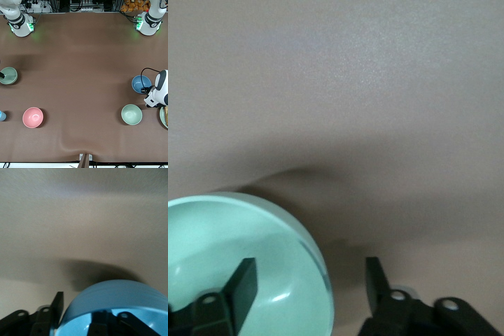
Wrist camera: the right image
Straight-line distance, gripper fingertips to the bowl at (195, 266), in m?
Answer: 0.100 m
